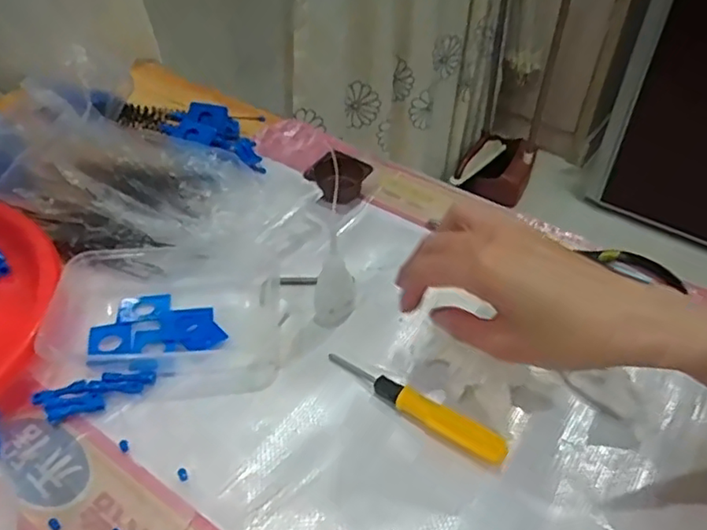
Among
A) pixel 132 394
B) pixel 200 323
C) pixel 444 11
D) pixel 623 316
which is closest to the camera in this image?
pixel 623 316

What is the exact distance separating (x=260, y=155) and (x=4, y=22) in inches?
13.58

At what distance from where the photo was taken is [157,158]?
0.600 m

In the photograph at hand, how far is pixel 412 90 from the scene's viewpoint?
1.548 meters

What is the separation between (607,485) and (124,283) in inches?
15.89

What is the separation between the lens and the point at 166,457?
399 millimetres

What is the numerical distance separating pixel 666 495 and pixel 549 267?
0.613 ft

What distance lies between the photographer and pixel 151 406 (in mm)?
427

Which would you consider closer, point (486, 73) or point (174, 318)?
point (174, 318)

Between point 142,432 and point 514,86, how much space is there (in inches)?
76.69

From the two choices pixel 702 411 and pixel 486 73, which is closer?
pixel 702 411

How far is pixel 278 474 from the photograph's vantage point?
39.5cm

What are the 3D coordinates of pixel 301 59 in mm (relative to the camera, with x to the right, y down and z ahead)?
(-103, -411, 1234)

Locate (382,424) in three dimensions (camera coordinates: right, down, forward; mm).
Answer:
(20, 111, 421)

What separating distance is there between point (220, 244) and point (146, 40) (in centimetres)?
41.0

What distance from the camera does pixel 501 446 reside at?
1.291 feet

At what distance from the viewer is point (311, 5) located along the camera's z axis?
121.7 cm

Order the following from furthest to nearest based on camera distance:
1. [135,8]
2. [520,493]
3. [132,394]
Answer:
[135,8]
[132,394]
[520,493]

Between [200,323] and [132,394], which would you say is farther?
[200,323]

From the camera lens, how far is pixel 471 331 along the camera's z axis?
14.13 inches

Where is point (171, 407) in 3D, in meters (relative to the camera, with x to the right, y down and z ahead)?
(-0.129, 0.101, 0.427)

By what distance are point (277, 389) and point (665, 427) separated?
273mm

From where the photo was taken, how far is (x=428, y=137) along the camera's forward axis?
1628 mm
